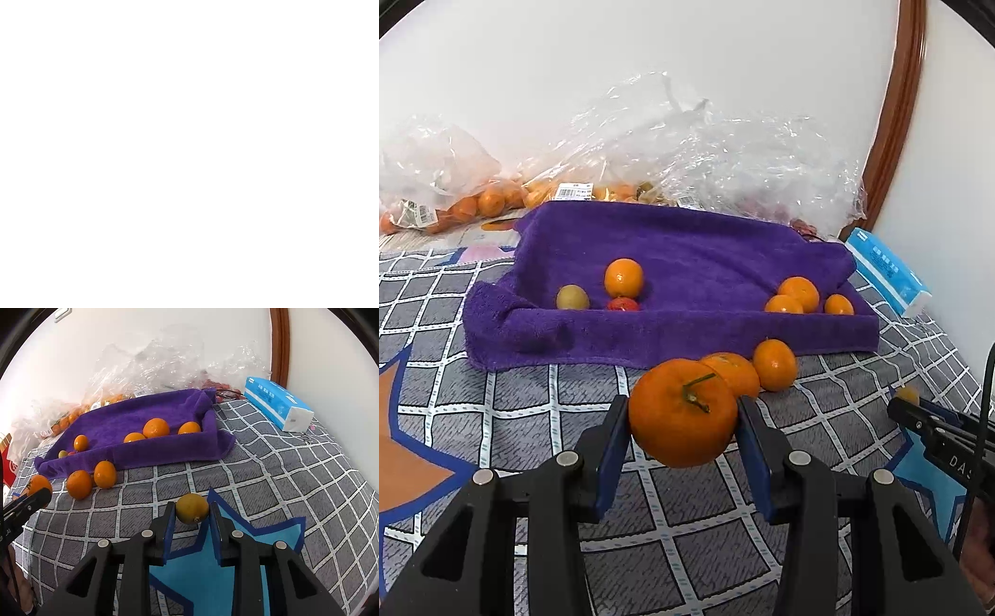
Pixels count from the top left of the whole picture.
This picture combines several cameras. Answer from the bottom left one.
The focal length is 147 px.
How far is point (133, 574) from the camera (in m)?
0.044
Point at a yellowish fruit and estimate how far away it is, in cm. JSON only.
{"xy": [192, 508], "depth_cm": 10.4}
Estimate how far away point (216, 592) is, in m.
0.082
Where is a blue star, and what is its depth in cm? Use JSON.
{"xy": [213, 568], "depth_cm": 9.7}
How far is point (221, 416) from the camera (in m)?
0.274
